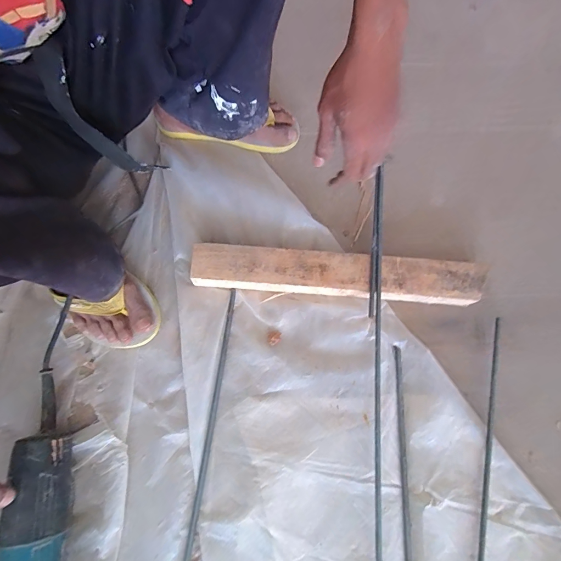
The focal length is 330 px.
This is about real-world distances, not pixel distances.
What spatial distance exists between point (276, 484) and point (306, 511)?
0.145 ft

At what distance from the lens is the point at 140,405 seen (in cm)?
42.3

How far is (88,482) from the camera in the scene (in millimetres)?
395

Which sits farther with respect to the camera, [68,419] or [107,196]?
[107,196]

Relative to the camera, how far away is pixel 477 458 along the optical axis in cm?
41.1

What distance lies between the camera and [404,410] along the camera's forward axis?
432 millimetres

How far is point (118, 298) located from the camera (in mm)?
424

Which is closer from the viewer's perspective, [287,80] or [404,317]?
[404,317]

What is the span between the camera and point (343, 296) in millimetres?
477

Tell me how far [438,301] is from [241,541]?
0.39 m

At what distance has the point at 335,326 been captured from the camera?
458 millimetres

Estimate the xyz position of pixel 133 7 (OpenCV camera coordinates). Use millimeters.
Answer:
(-116, -215, 260)

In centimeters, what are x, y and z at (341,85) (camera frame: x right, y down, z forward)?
(5.3, -17.0, 29.1)

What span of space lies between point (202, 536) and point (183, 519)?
1.13 inches

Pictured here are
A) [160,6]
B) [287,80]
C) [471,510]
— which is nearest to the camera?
[160,6]

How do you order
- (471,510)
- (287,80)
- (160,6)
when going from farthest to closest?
1. (287,80)
2. (471,510)
3. (160,6)

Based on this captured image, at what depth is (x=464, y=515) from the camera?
0.39 metres

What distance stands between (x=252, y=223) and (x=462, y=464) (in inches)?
16.47

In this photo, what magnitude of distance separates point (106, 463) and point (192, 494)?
110 mm

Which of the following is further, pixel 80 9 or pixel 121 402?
pixel 121 402

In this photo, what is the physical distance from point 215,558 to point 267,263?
34.9 centimetres

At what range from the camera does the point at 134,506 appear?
38.3 centimetres

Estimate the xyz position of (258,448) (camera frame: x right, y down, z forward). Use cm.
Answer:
(-2.7, 20.5, 40.6)
